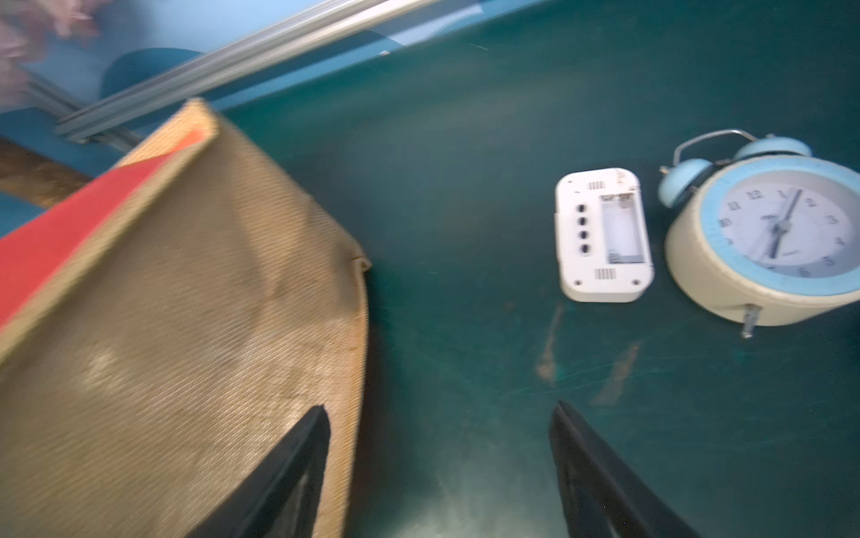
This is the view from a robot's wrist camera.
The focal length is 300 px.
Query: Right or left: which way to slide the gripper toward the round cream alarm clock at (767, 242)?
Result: right
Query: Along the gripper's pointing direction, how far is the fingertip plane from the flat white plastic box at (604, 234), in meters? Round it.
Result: 0.14m
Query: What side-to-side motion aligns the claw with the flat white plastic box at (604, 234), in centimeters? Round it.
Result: right by 12cm
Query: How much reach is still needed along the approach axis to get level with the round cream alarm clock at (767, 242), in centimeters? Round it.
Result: 9cm
